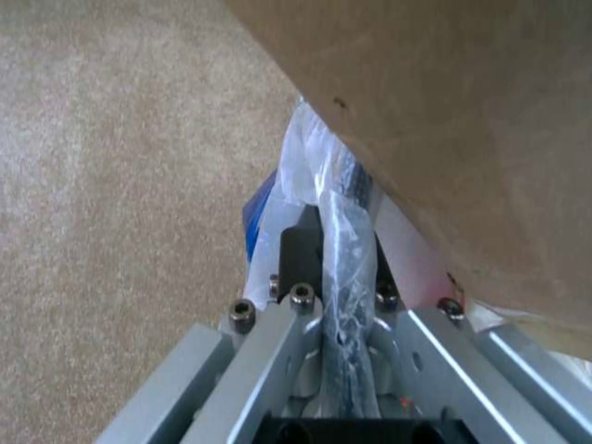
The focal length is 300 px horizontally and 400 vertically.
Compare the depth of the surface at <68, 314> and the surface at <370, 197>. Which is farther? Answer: the surface at <68, 314>
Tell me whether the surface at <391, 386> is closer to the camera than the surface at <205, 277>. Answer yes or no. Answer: yes
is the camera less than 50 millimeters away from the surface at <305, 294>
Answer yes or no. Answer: no
